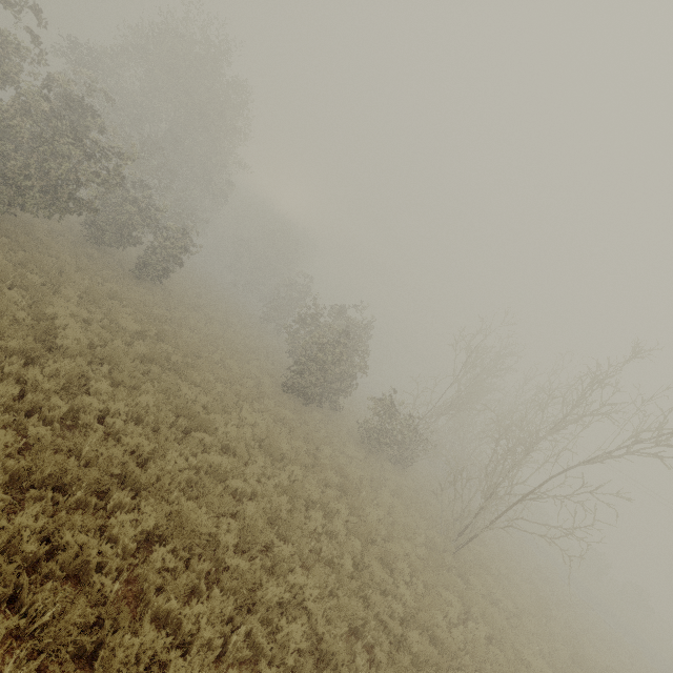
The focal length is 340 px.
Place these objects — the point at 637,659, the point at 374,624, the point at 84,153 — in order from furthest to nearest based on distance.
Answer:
the point at 637,659, the point at 84,153, the point at 374,624

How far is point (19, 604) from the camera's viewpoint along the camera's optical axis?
3.91m

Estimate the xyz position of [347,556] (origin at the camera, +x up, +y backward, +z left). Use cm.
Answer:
(-545, -833, -27)

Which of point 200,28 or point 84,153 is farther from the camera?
point 200,28

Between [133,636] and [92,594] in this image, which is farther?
[92,594]

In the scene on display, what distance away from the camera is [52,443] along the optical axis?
5941 mm

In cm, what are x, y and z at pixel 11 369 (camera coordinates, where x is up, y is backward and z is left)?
(-67, -681, 659)

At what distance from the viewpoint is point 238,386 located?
14.5m

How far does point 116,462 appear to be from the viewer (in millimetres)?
6121

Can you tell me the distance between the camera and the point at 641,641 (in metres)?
22.6

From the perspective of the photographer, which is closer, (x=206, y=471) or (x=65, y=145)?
(x=206, y=471)

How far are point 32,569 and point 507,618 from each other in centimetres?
1549

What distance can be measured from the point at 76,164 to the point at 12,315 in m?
7.96

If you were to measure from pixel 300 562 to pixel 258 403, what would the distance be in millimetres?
7925

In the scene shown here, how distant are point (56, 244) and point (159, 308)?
493 cm

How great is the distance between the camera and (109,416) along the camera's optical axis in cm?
762

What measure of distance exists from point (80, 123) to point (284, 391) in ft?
53.2

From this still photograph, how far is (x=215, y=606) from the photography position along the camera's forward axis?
16.3 ft

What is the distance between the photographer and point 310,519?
9.02 metres

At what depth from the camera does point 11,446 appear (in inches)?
223

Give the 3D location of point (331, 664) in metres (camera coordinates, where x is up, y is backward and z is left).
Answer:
(-5.37, -5.52, 0.08)

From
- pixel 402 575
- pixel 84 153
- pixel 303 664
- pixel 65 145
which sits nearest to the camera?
pixel 303 664
